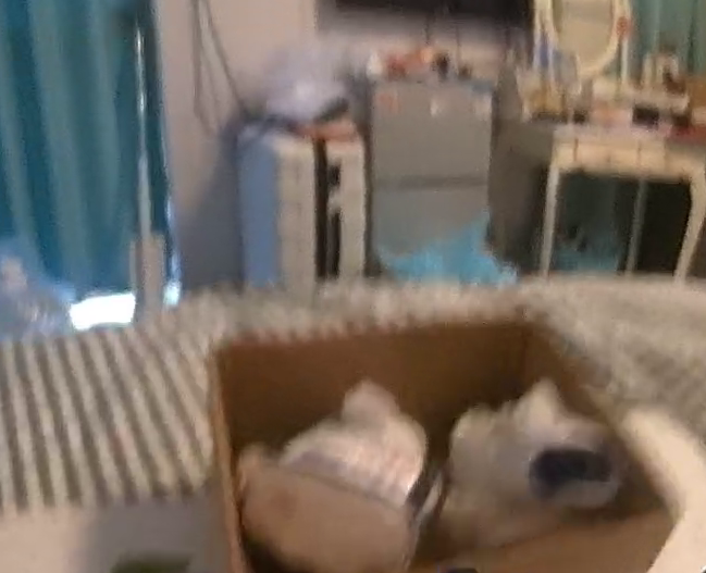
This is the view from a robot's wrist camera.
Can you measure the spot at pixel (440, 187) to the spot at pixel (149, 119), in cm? ~90.3 cm
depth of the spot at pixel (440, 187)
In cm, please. ~193.5 cm
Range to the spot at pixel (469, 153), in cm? ~193.9 cm
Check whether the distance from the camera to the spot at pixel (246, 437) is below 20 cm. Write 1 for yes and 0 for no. 0
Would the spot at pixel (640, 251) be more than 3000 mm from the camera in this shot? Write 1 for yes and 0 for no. 0
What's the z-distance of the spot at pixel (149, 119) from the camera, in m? ~1.992 m
